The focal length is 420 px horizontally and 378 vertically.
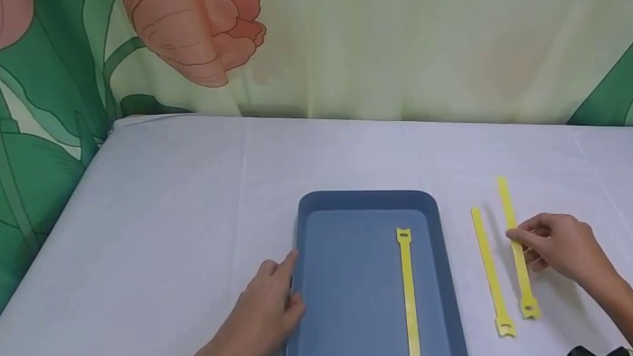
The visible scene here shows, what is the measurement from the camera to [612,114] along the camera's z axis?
0.70m

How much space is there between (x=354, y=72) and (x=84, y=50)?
419 millimetres

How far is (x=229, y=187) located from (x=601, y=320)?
52.7cm

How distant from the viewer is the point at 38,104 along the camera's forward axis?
610 millimetres

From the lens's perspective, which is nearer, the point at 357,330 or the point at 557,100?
the point at 357,330

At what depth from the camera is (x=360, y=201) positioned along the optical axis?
0.58 metres

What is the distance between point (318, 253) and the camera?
1.850 feet

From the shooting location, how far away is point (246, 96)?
0.77 m

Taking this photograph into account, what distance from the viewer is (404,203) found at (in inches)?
22.75

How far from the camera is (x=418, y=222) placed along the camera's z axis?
0.58 m

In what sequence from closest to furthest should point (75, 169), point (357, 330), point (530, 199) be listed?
point (357, 330), point (530, 199), point (75, 169)

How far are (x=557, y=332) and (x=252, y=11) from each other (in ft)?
2.06

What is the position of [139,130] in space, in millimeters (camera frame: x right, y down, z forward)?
(-300, -90, 751)

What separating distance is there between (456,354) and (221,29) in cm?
59.9

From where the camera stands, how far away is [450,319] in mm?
487

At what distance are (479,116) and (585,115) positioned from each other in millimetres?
195

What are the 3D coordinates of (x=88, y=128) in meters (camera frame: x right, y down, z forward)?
(-0.357, -0.088, 0.702)

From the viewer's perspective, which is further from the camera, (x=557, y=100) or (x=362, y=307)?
(x=557, y=100)

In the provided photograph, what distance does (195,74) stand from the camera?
0.70 meters

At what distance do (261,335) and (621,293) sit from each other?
349 millimetres

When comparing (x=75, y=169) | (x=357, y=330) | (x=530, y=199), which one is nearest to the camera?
(x=357, y=330)

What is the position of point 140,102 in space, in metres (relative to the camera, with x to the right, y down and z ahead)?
(-0.315, -0.151, 0.790)
